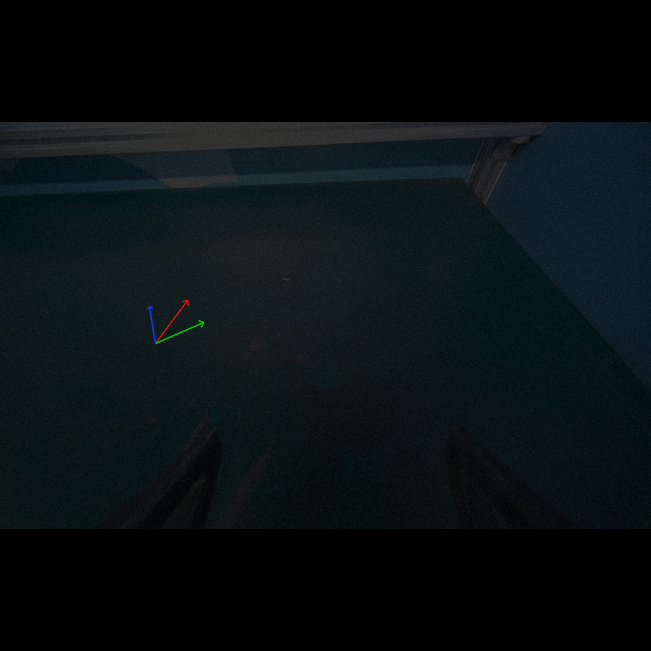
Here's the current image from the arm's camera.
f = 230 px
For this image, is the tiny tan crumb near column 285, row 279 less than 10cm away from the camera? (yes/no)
No.
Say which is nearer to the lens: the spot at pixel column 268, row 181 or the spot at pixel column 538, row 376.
Should be the spot at pixel column 538, row 376.
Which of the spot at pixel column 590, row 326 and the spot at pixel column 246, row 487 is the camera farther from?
The spot at pixel column 590, row 326 is deeper.
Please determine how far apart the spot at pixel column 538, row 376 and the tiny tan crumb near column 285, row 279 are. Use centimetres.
Looks like 23.4cm.
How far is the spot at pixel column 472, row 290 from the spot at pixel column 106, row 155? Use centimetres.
Roughly 53.7cm in a straight line.
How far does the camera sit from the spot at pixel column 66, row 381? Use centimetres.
Around 18.2cm.
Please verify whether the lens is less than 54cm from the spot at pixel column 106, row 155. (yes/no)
Yes.
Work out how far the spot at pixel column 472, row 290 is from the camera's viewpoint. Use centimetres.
Maybe 23.2cm.
